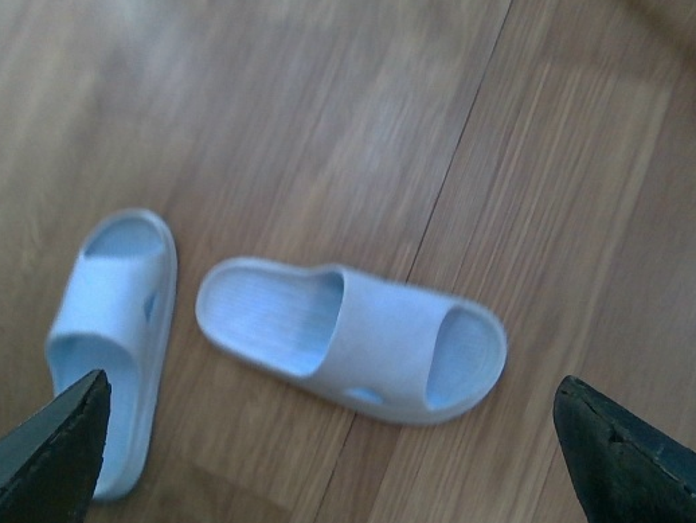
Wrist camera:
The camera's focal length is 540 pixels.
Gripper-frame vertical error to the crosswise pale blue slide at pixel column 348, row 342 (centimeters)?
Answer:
Down by 17 cm.
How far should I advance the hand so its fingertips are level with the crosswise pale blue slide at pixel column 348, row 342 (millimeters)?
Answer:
~238 mm.
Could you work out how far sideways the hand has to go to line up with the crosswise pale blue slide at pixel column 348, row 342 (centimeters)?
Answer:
Right by 3 cm.
